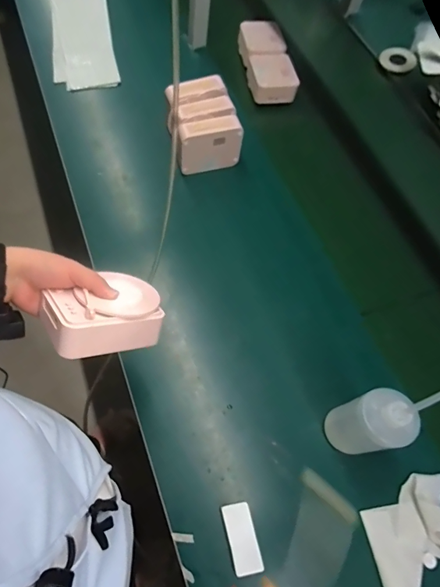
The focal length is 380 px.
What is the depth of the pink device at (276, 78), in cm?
91.6
